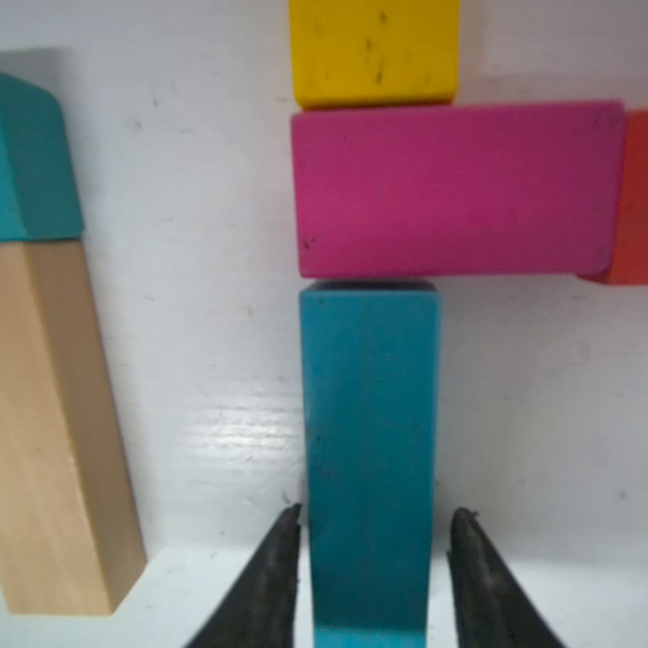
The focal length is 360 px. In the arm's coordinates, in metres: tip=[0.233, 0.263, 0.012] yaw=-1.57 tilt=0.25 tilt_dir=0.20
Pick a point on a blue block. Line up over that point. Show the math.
Blue block: pixel (371, 419)
Going straight down, the gripper lands at: (386, 532)
Offset right in the image ~ -0.004 m
Offset up in the image ~ 0.033 m
Image right, in the arm's axes = (cos(yaw), sin(yaw)) = (cos(-1.57), sin(-1.57)) = (0.001, -1.000)
Image up, in the arm's axes = (-sin(yaw), cos(yaw)) = (1.000, 0.001)
Move = offset right * image right + offset up * image up = -0.004 * (0.001, -1.000) + 0.033 * (1.000, 0.001) = (0.033, 0.004) m
Goal = tip + move = (0.233, 0.263) + (0.033, 0.004) = (0.266, 0.267) m
Distance to move = sqrt(0.033**2 + 0.004**2) = 0.033 m
Lined up to begin with (within 0.02 m)? 0.033 >= 0.02, so no
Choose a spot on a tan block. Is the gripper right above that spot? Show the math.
Tan block: pixel (17, 419)
Going straight down, the gripper lands at: (386, 532)
Offset right in the image ~ -0.087 m
Offset up in the image ~ 0.030 m
Image right, in the arm's axes = (cos(yaw), sin(yaw)) = (cos(-1.57), sin(-1.57)) = (0.001, -1.000)
Image up, in the arm's axes = (-sin(yaw), cos(yaw)) = (1.000, 0.001)
Move = offset right * image right + offset up * image up = -0.087 * (0.001, -1.000) + 0.030 * (1.000, 0.001) = (0.030, 0.087) m
Goal = tip + move = (0.233, 0.263) + (0.030, 0.087) = (0.263, 0.350) m
Distance to move = sqrt(0.030**2 + 0.087**2) = 0.092 m
Lined up (within 0.02 m)? 0.092 >= 0.02, so no
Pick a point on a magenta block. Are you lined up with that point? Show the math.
Magenta block: pixel (454, 190)
Going straight down, the gripper lands at: (386, 532)
Offset right in the image ~ 0.012 m
Offset up in the image ~ 0.078 m
Image right, in the arm's axes = (cos(yaw), sin(yaw)) = (cos(-1.57), sin(-1.57)) = (0.001, -1.000)
Image up, in the arm's axes = (-sin(yaw), cos(yaw)) = (1.000, 0.001)
Move = offset right * image right + offset up * image up = 0.012 * (0.001, -1.000) + 0.078 * (1.000, 0.001) = (0.078, -0.012) m
Goal = tip + move = (0.233, 0.263) + (0.078, -0.012) = (0.311, 0.251) m
Distance to move = sqrt(0.078**2 + (-0.012)**2) = 0.079 m
Lined up (within 0.02 m)? 0.079 >= 0.02, so no
